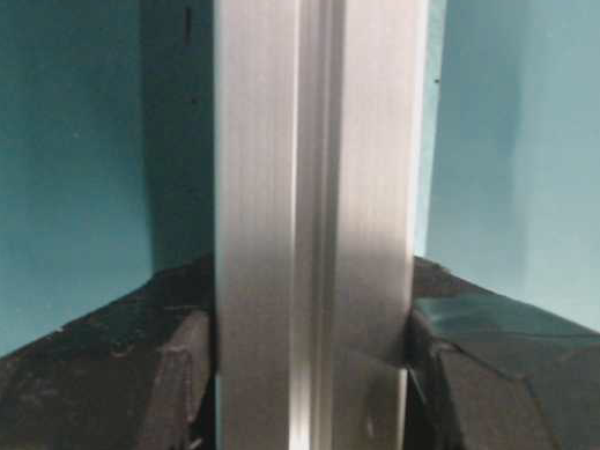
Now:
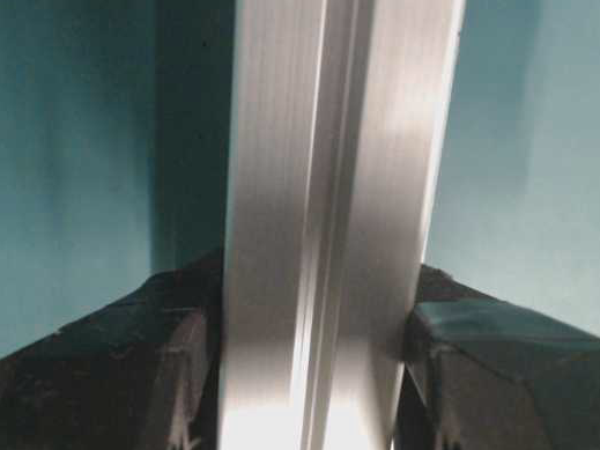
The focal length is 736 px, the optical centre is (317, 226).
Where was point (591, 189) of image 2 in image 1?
[574, 203]
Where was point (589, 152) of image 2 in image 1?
[567, 166]
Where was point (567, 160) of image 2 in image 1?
[547, 175]
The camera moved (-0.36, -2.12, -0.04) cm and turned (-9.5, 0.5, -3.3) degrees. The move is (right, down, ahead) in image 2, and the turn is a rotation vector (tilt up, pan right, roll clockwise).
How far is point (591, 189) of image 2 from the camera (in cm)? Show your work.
In image 1: (574, 203)
Lens distortion: small
Without the rotation = (574, 203) rotated by (9.5, -0.5, 3.3) degrees = (576, 94)
Shift in y = 94 − 189 = -95 px
Pixels from centre = 94 − 226 = -132 px
Depth = (focal length × move down − pixels from centre × move ahead) / shift = (736 × (-2.12) − (-132) × (-0.04)) / (-95) = (-1560.32 − 5.28) / (-95) = -1565.6 / (-95) = 16.5 cm
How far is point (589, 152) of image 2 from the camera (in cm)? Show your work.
In image 1: (567, 166)
Lens distortion: small
Without the rotation = (567, 166) rotated by (9.5, -0.5, 3.3) degrees = (573, 56)
Shift in y = 56 − 152 = -96 px
Pixels from centre = 56 − 226 = -170 px
Depth = (focal length × move down − pixels from centre × move ahead) / shift = (736 × (-2.12) − (-170) × (-0.04)) / (-96) = (-1560.32 − 6.8) / (-96) = -1567.12 / (-96) = 16.3 cm
